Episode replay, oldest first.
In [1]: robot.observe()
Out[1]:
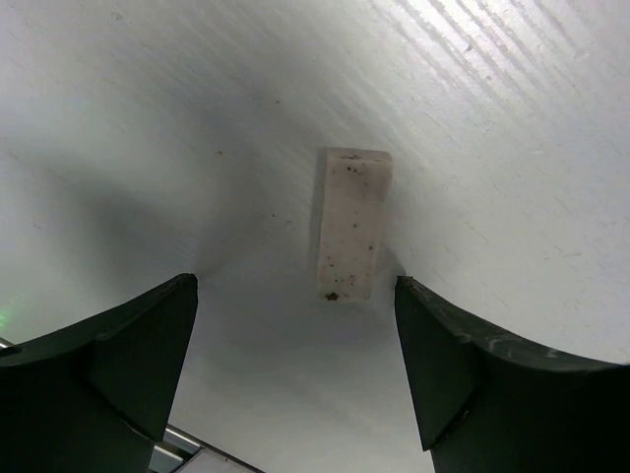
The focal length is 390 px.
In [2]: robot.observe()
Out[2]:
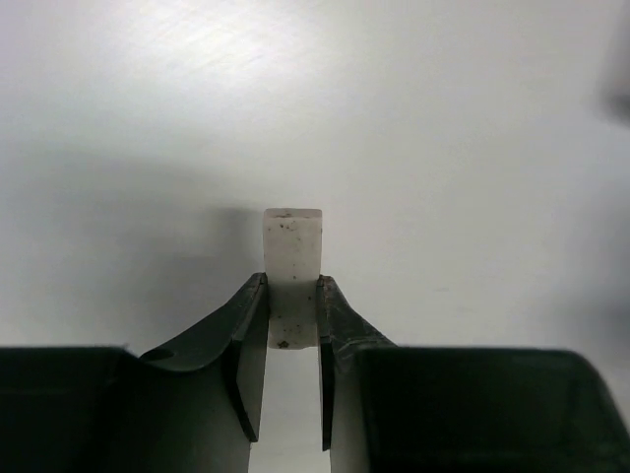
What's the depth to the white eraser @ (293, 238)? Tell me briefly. I'd say 13.2 cm.
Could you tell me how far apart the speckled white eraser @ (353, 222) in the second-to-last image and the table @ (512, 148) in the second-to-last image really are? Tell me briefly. roughly 5.6 cm
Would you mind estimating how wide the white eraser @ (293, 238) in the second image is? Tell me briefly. Best guess: 1.8 cm.
